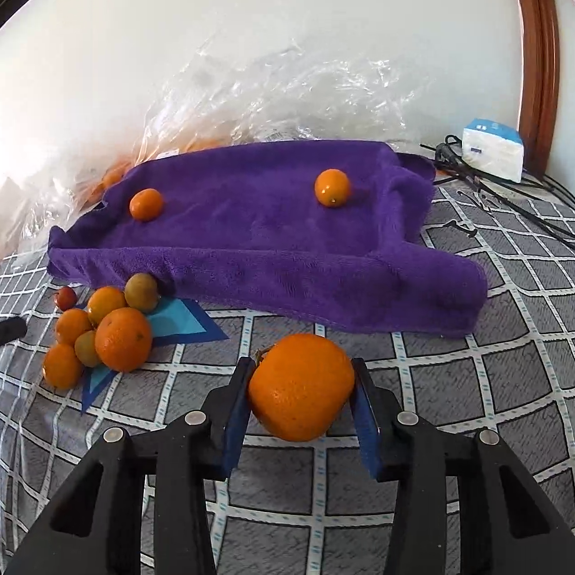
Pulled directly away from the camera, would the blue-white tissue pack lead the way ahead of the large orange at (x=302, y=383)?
Yes
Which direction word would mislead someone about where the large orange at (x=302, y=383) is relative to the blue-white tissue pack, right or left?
Right
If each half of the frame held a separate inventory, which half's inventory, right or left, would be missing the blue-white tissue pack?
Left
